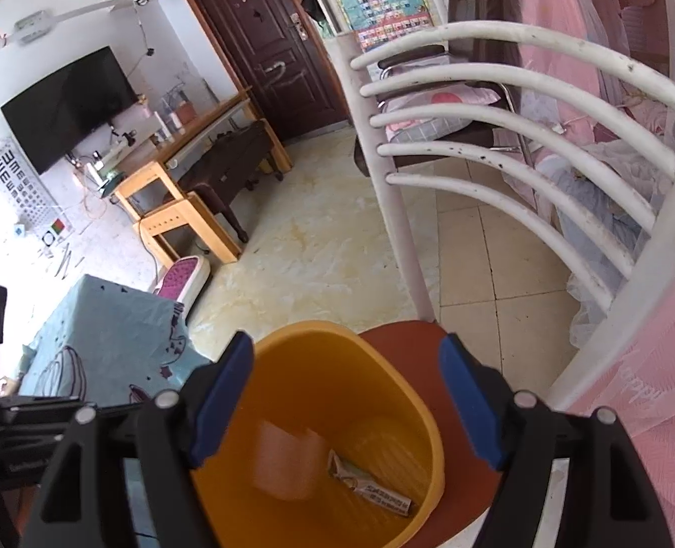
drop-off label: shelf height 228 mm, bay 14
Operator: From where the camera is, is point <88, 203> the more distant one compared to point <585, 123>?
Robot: Yes
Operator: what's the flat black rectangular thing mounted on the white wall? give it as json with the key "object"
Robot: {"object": "tv"}
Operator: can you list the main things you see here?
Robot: there's an orange bin with a crumpled wrapper or tube in it, a white metal frame, a tv, a wooden desk, a brown door, a blue cloth and some pink fabric.
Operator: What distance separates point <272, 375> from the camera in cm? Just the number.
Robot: 30.4
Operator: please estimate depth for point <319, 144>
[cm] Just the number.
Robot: 243.9
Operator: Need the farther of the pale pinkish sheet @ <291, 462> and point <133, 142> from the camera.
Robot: point <133, 142>
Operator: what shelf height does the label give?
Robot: the label gives a shelf height of 228 mm.
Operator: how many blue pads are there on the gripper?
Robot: there are two blue pads.
